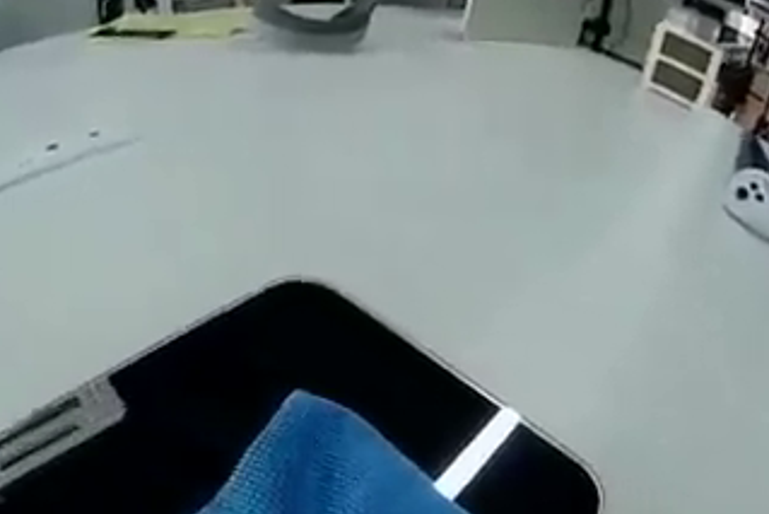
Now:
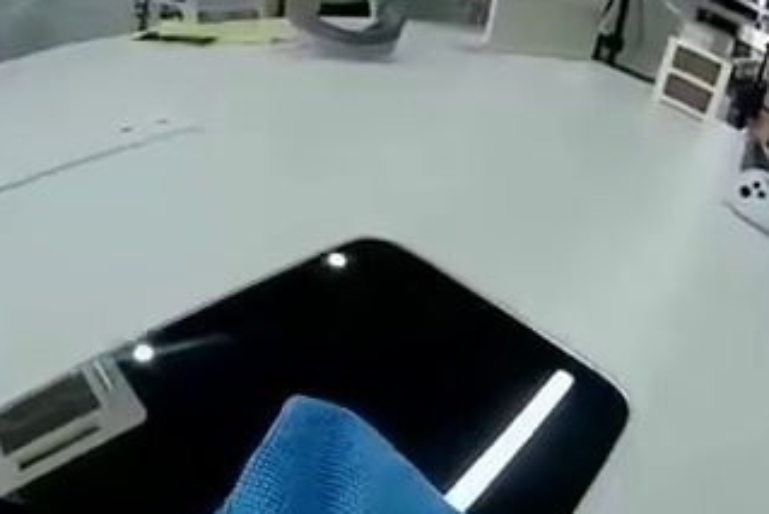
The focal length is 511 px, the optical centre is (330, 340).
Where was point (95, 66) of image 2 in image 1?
[47, 67]
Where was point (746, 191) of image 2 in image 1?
[742, 193]
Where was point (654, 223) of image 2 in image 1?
[641, 235]
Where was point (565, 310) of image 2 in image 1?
[532, 359]
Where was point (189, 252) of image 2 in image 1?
[99, 300]
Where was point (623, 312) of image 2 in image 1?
[602, 356]
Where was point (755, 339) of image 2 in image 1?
[752, 374]
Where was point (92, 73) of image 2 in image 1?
[42, 76]
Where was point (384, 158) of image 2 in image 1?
[336, 168]
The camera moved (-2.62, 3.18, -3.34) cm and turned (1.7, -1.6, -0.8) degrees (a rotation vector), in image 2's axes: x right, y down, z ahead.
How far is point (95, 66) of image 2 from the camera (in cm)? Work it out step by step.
In image 1: (47, 67)
Lens distortion: too large to triangulate
Depth by eye ~ 57.0 cm
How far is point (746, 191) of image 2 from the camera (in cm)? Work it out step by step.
In image 1: (742, 193)
Lens distortion: too large to triangulate
Depth by eye ~ 42.8 cm
